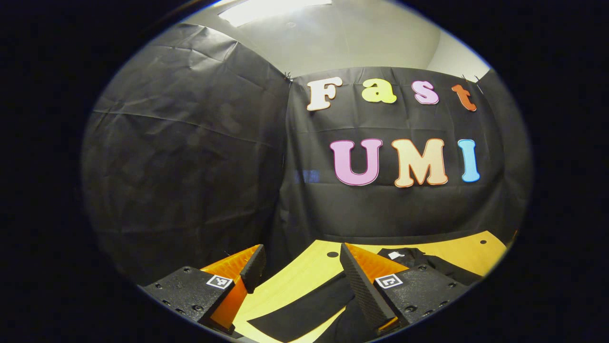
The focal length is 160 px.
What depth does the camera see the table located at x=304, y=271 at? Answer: Its depth is about 41.9 centimeters.
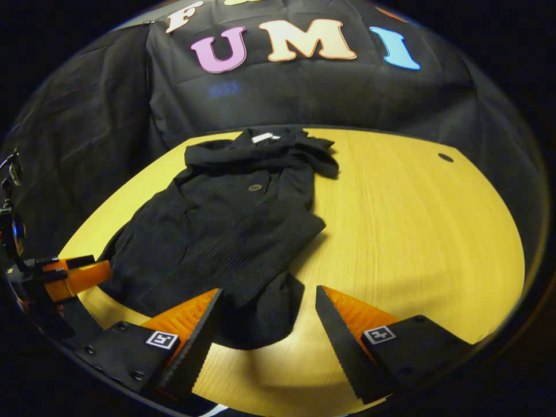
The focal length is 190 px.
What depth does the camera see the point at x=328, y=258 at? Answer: Its depth is about 19.9 centimeters.
